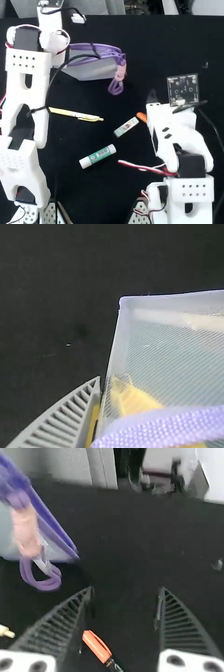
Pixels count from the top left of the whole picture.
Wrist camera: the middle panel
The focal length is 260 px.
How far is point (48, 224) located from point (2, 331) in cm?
14.1

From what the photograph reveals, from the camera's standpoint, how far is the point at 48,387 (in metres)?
0.299

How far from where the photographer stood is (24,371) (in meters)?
0.304

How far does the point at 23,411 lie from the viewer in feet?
0.977

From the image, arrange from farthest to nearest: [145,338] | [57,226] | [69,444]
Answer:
1. [57,226]
2. [145,338]
3. [69,444]

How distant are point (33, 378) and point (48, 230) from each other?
0.588 feet

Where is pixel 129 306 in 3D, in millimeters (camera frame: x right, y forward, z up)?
(19, 283, 33)

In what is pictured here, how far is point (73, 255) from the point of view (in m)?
0.325

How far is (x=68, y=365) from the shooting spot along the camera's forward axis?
0.299 metres

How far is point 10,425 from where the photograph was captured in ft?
0.977

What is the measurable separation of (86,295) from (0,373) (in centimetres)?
13.0

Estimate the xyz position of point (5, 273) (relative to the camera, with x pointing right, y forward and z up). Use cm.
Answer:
(-12.5, 32.5, 7.4)

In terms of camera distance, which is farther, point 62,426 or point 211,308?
point 211,308

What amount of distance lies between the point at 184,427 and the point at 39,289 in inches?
10.72

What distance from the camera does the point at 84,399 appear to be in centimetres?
11.9

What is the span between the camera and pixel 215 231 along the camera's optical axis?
0.306 meters

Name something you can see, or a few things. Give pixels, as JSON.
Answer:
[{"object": "pouch wall", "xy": [201, 373]}]

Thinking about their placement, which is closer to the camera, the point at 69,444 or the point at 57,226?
the point at 69,444
